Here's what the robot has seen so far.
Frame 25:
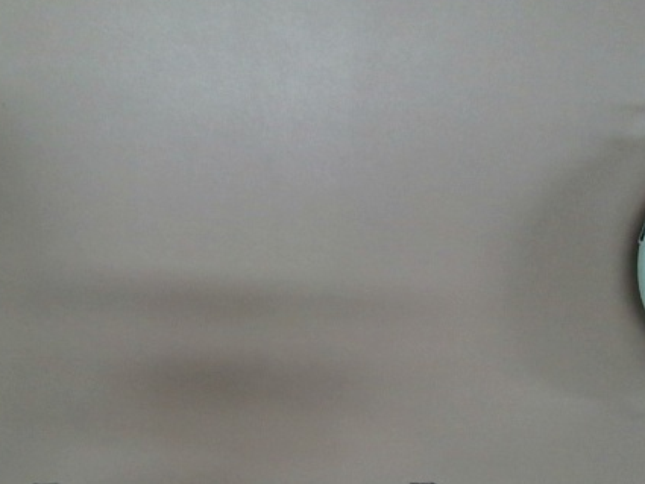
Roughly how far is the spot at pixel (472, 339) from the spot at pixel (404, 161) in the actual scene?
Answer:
Just about 0.196 metres.
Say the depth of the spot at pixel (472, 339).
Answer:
About 0.617 metres.
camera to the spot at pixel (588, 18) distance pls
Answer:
Estimated at 0.584 metres.
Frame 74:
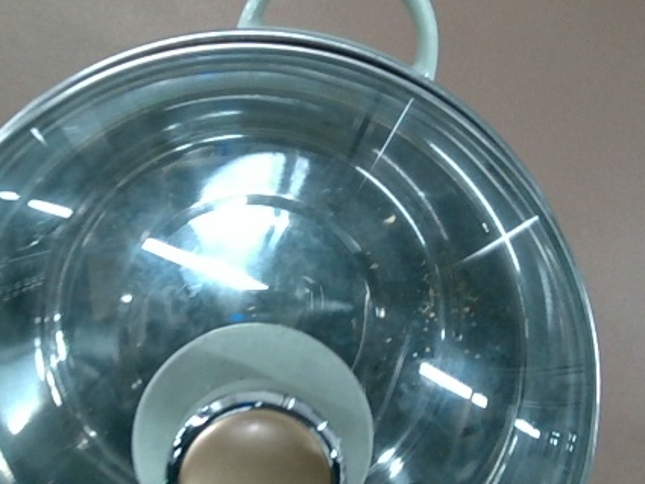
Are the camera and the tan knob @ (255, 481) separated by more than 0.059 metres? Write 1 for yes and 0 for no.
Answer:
1
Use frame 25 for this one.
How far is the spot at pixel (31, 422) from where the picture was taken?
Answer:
It's 0.585 metres away.
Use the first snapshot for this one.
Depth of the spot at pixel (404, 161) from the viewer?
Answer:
Roughly 0.585 metres.
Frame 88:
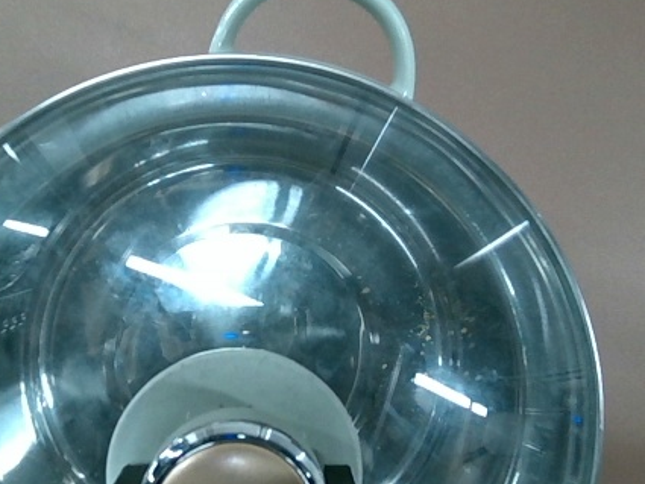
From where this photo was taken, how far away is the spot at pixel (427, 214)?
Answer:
Close to 0.212 metres.
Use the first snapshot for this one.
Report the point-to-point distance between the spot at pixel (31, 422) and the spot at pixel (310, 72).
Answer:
Approximately 0.458 metres.
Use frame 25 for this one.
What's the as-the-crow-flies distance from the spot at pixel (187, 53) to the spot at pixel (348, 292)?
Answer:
Just about 0.277 metres.
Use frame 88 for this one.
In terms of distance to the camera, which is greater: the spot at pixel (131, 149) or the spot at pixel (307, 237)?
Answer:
The spot at pixel (307, 237), I'd say.
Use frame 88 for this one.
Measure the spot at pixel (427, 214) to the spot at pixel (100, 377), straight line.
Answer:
0.141 metres or so.
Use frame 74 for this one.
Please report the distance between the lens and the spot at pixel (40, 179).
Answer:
Around 0.194 metres.
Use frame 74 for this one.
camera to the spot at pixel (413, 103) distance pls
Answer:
It's about 0.200 metres away.
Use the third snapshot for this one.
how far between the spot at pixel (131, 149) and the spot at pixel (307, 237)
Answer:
About 0.077 metres, straight-line.
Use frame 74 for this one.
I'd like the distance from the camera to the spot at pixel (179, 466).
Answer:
It's roughly 0.136 metres from the lens.
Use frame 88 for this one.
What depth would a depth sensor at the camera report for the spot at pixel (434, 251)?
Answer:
I'd estimate 0.218 metres.
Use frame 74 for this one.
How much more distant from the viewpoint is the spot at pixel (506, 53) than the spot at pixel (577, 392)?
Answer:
0.137 metres, approximately.
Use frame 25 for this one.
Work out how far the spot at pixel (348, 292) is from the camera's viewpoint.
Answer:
0.597 metres, roughly.
